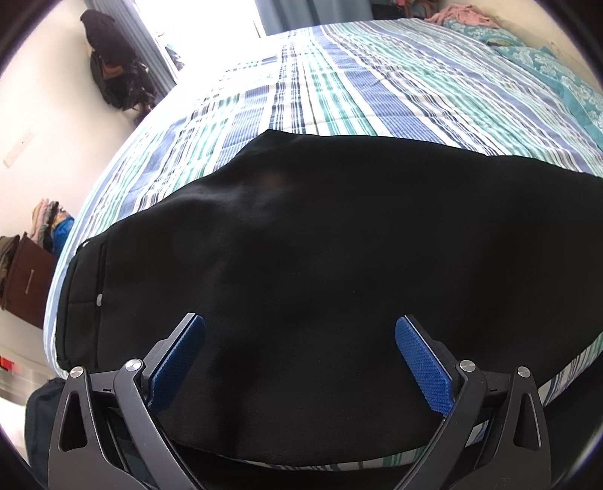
whats closer to the camera pixel (263, 340) or pixel (382, 58)
pixel (263, 340)
Range to the striped bed at pixel (339, 94)?
29.9 cm
depth of pixel (280, 95)
34.3 cm
